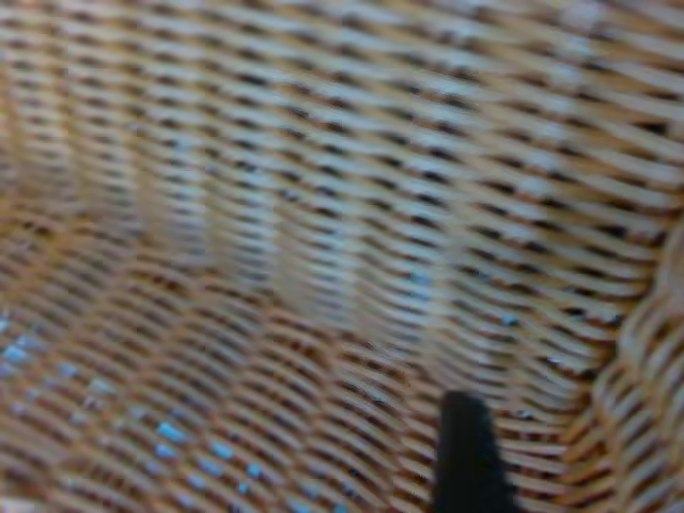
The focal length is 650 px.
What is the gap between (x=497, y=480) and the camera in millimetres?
94

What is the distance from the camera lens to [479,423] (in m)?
0.11

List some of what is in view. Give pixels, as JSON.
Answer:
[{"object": "brown basket", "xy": [321, 214]}]
